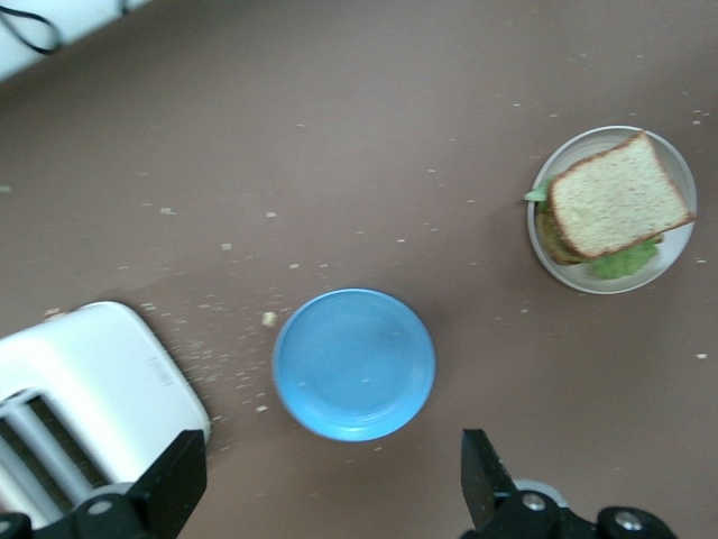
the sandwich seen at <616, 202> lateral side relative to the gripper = right
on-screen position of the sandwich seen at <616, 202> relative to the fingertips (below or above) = above
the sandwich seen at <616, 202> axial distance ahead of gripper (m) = 0.307
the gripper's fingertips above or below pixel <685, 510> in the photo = above
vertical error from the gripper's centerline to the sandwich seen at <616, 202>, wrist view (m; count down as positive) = -0.112
